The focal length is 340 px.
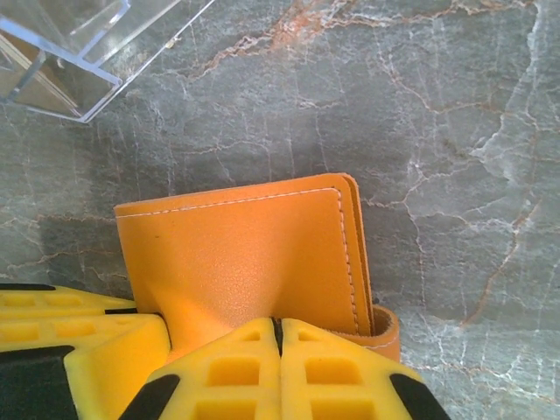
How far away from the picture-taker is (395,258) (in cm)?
10.5

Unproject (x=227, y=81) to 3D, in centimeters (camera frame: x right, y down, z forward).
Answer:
(-1.7, -3.8, 10.5)

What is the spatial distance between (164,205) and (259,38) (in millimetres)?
57

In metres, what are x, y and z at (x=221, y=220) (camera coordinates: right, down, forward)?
(-0.017, 0.004, 0.097)

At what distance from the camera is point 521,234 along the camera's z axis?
97 mm

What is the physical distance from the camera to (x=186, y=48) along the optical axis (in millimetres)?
105

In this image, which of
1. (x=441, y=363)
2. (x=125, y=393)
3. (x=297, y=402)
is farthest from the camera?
(x=441, y=363)

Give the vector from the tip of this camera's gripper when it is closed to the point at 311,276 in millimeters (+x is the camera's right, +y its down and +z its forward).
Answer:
(7, -16, 0)

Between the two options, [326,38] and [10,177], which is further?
[10,177]

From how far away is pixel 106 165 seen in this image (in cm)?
11.8

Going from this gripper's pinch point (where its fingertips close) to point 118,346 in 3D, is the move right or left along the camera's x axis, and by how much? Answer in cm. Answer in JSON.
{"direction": "left", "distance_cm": 4.3}

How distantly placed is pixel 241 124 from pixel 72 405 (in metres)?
0.084

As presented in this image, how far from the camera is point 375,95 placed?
97mm

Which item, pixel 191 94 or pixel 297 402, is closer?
pixel 297 402

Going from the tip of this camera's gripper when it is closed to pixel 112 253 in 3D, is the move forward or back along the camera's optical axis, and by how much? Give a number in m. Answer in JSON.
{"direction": "forward", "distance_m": 0.032}

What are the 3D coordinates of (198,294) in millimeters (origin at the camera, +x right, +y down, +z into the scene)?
(-26, 26, 103)

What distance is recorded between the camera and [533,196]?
0.095 metres

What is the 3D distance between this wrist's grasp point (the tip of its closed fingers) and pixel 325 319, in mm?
12

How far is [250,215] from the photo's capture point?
0.095m

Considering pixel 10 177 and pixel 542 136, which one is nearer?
pixel 542 136

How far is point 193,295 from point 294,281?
32 mm

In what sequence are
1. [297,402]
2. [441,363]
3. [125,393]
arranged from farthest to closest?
[441,363] > [125,393] > [297,402]

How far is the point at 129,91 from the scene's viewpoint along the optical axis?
111mm

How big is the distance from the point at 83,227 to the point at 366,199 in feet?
0.333

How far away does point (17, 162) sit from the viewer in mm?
125

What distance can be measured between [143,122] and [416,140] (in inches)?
3.39
